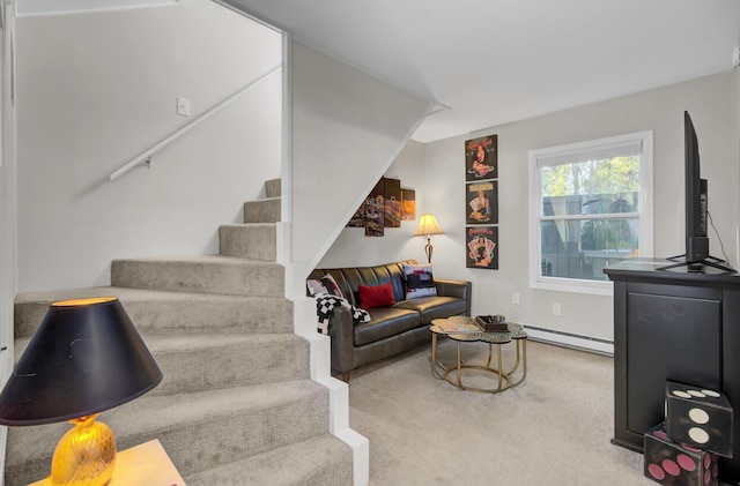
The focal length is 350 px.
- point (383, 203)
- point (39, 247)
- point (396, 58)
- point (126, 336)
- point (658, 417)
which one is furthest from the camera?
point (383, 203)

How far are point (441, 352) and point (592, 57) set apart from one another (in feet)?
9.05

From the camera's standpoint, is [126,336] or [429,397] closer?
[126,336]

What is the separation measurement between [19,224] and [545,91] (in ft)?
13.2

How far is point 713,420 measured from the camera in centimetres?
152

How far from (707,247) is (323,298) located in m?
2.44

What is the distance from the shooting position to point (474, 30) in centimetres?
224

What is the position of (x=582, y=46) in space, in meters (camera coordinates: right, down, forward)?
(1.45, -1.35, 2.43)

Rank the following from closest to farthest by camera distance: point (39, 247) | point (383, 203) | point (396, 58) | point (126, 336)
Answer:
point (126, 336), point (39, 247), point (396, 58), point (383, 203)

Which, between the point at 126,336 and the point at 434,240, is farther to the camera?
the point at 434,240

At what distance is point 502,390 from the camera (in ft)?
8.57

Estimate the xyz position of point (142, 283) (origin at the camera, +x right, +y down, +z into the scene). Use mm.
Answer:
(-1464, 261, 2285)

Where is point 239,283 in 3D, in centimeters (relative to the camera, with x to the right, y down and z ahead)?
(-78, 24, 214)

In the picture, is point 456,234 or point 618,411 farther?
point 456,234

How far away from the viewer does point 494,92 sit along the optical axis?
3229 millimetres

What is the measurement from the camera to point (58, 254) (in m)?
2.20

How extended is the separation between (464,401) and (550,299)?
1901 millimetres

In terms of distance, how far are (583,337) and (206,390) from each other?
3484 mm

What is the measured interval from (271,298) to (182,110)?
5.77 feet

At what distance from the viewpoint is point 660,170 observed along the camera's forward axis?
314 centimetres

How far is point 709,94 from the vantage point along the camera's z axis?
9.58ft

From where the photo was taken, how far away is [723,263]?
2.23 m

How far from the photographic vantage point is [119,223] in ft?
8.00
